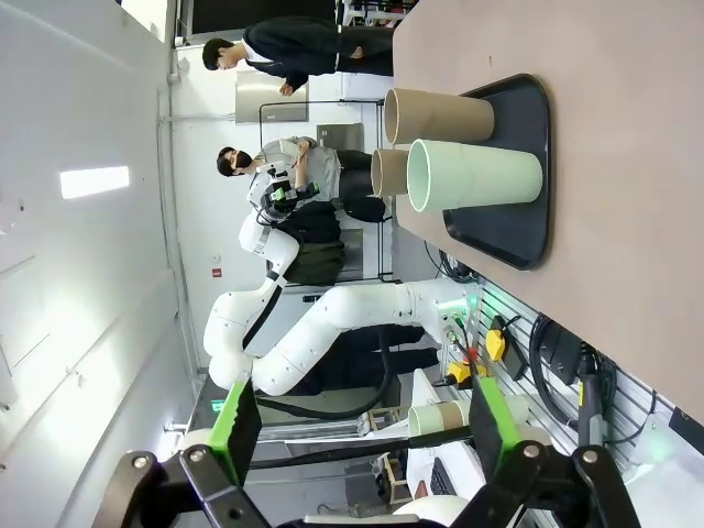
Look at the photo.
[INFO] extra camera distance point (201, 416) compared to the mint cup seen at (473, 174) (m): 4.05
